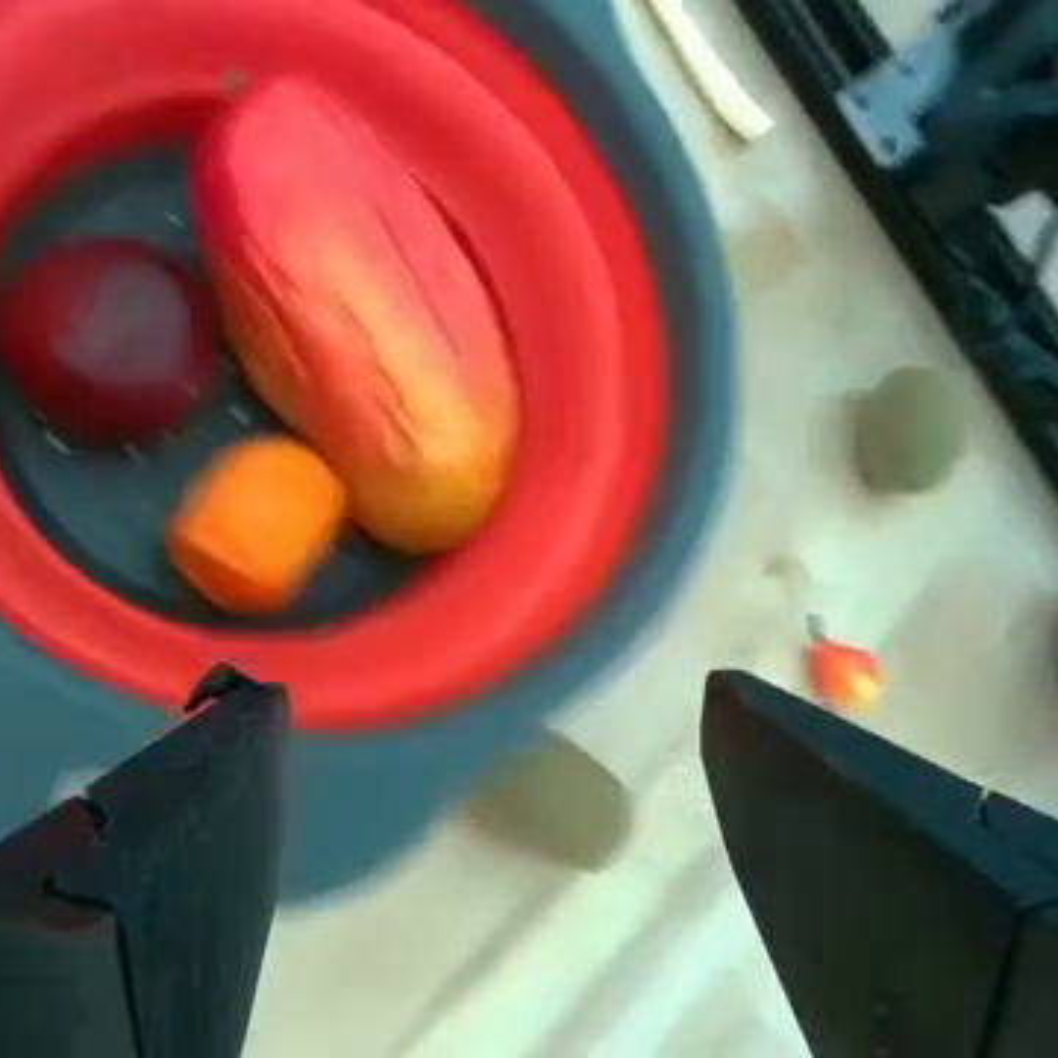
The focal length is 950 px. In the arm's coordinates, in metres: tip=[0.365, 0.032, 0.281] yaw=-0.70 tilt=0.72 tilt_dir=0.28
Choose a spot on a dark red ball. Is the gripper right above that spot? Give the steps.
Dark red ball: pixel (101, 339)
Spot straight below the gripper: (110, 743)
Error right in the picture ≈ -0.034 m
Error up in the picture ≈ 0.082 m
Picture right, in the arm's axes = (cos(yaw), sin(yaw)) = (cos(-0.70), sin(-0.70)) = (0.765, -0.644)
Picture up, in the arm's axes = (-sin(yaw), cos(yaw)) = (0.644, 0.765)
Move = error right * picture right + error up * picture up = -0.034 * (0.765, -0.644) + 0.082 * (0.644, 0.765) = (0.027, 0.085) m
Target = tip + move = (0.365, 0.032) + (0.027, 0.085) = (0.392, 0.117) m
Length of the move = sqrt(0.027^2 + 0.085^2) = 0.089 m
Lined up (within 0.02 m)? 0.089 >= 0.02, so no
